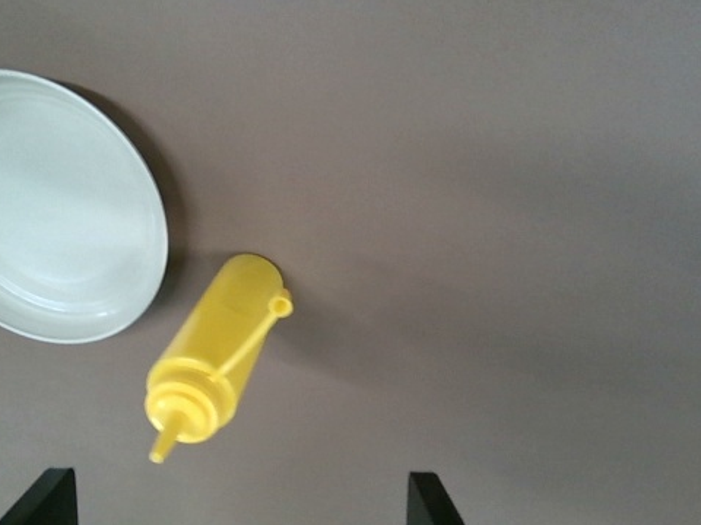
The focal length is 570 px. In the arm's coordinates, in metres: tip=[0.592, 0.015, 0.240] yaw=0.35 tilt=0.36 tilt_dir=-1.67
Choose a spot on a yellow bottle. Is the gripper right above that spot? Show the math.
Yellow bottle: pixel (212, 356)
Spot straight below the gripper: (323, 218)
Gap right in the picture ≈ -0.044 m
Gap up in the picture ≈ -0.033 m
Picture right, in the arm's axes = (cos(yaw), sin(yaw)) = (cos(0.35), sin(0.35)) = (0.939, 0.343)
Picture up, in the arm's axes = (-sin(yaw), cos(yaw)) = (-0.343, 0.939)
Move = gap right × picture right + gap up × picture up = -0.044 × (0.939, 0.343) + (-0.033) × (-0.343, 0.939) = (-0.030, -0.046) m
Target = tip + move = (0.592, 0.015) + (-0.030, -0.046) = (0.562, -0.031) m
Distance to move = √((-0.030)² + (-0.046)²) = 0.055 m
Lined up (within 0.02 m)? 0.055 ≥ 0.02, so no
